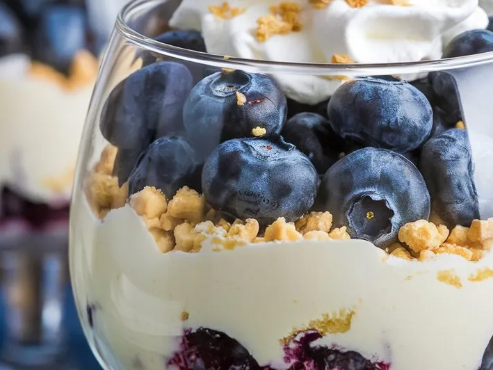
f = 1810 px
- Using depth, how far is the glass rim at 341,69 from the point at 94,121?
- Approximately 5.5 centimetres.
- Estimate the true distance between the graham cracker crumb at 423,235 and the layered dessert at 340,191.
- Approximately 1.5 centimetres.
- the depth at the blueberry at 259,180?
- Approximately 27.9 centimetres.
- Depth of the glass rim at 341,69 from the viewer?
- Approximately 27.9 centimetres.
- How far does the layered dessert at 340,191 lie from the point of view of this shot?
- Approximately 28.0 centimetres.
- How far is the point at 236,222 located from the blueberry at 259,180?
- Approximately 0.9 centimetres.
- If I'm looking through this camera, how far away is the graham cracker crumb at 423,235?
- Approximately 28.1 centimetres.
